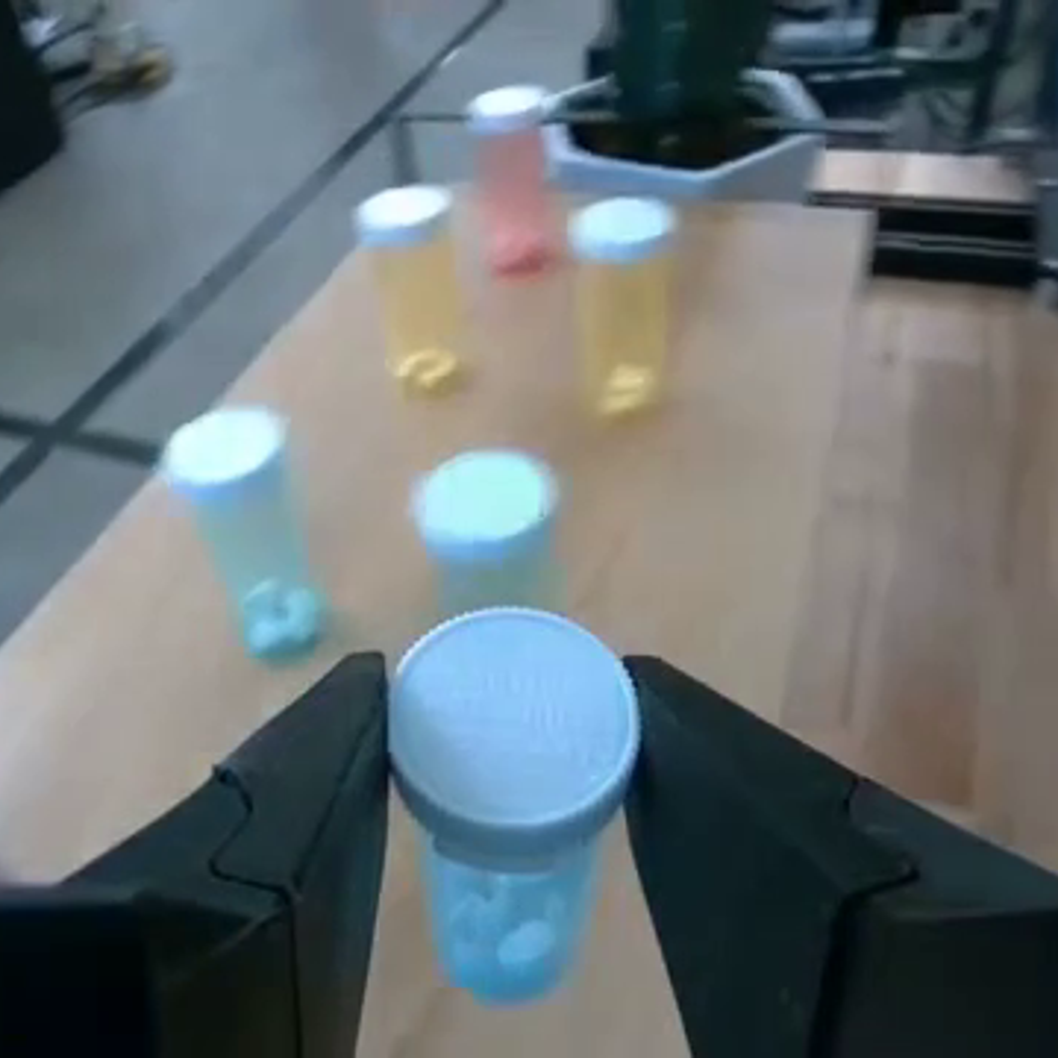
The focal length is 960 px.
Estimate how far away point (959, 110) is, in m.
2.36
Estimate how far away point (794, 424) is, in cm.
27.9
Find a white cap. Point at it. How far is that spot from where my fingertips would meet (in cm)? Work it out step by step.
Where the fingertips would meet: at (521, 703), depth ≈ 11.0 cm
White cap: at (515, 721), depth ≈ 9.6 cm
Ahead = object depth - fingertip depth = 9.6 - 11.0 = -1.4 cm
Right of the fingertips ≈ -0.2 cm
Down from the fingertips ≈ -0.1 cm
Distance = sqrt(ahead^2 + right^2 + down^2) = sqrt((-1.4)^2 + (-0.2)^2 + (-0.1)^2) = 1.4 cm
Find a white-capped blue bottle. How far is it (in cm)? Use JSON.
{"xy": [227, 451], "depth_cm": 20.4}
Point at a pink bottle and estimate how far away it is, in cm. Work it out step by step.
Pixel: (501, 113)
Edges: (505, 90), (519, 271)
Apparent span = sqrt((519 - 505)^2 + (271 - 90)^2) = 182 px
Real span ≈ 6.3 cm
Depth = focal length * real span / apparent span = 960 * 6.3 / 182 = 33.2 cm
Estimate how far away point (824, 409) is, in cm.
28.3
